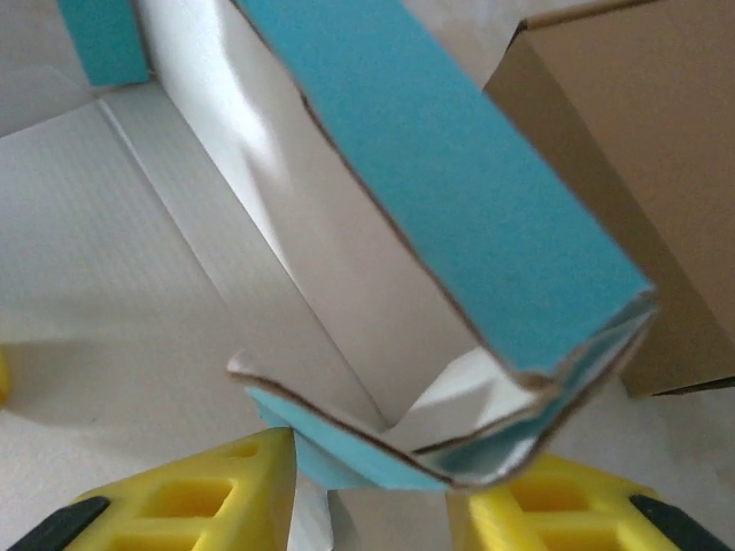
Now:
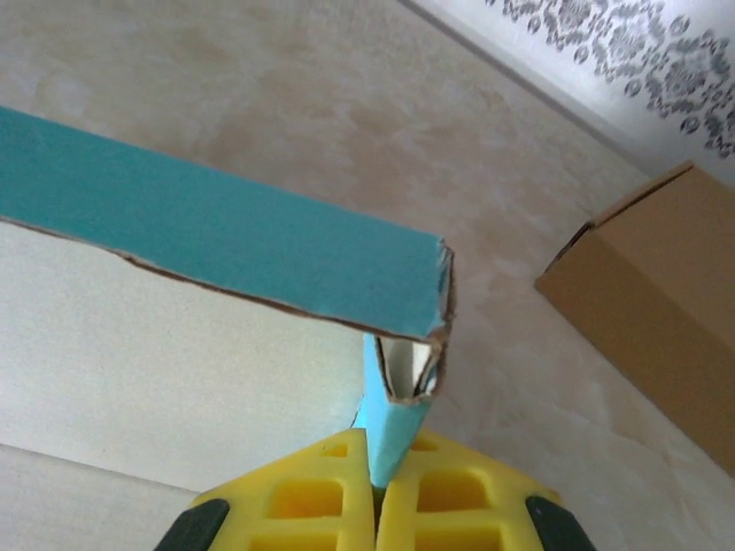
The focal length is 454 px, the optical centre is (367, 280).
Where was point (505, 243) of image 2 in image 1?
[458, 63]
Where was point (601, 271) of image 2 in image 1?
[524, 92]
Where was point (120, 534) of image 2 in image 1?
out of view
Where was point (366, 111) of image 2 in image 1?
out of view
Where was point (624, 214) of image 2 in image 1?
[592, 18]
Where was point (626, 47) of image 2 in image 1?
out of view
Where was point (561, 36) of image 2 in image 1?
out of view
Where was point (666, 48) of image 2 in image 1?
out of view
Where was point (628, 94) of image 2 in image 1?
out of view
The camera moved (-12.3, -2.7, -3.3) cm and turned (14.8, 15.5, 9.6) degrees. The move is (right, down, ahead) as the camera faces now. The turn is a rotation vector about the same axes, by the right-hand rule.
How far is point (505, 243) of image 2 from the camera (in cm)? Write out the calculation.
Match in image 1: (458, 63)
Lens distortion: small
With the camera's turn undone = (458, 63) rotated by (-14.8, -15.5, -9.6) degrees = (307, 194)
Parallax in x = 307 - 505 = -198 px
Pixels from centre = 307 - 367 = -60 px
Depth = (focal length * move right - pixels from centre * move ahead) / parallax = (454 * (-12.3) - (-60) * (-3.3)) / (-198) = (-5584.2 - 198) / (-198) = -5782.2 / (-198) = 29.2 cm
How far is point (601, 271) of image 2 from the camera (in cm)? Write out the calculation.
Match in image 1: (524, 92)
Lens distortion: small
With the camera's turn undone = (524, 92) rotated by (-14.8, -15.5, -9.6) degrees = (369, 213)
Parallax in x = 369 - 601 = -232 px
Pixels from centre = 369 - 367 = 2 px
Depth = (focal length * move right - pixels from centre * move ahead) / parallax = (454 * (-12.3) - 2 * (-3.3)) / (-232) = (-5584.2 - (-6.6)) / (-232) = -5577.6 / (-232) = 24.0 cm
